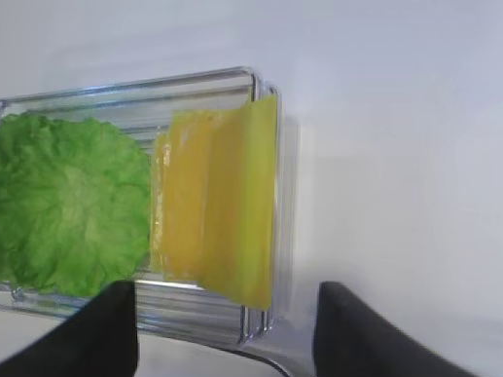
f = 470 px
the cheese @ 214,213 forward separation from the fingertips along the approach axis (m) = 0.138
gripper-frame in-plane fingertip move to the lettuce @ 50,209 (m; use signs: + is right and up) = (-0.119, -0.046)
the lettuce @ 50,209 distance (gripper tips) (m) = 0.239
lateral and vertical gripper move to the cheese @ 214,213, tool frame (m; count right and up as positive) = (-0.006, -0.025)
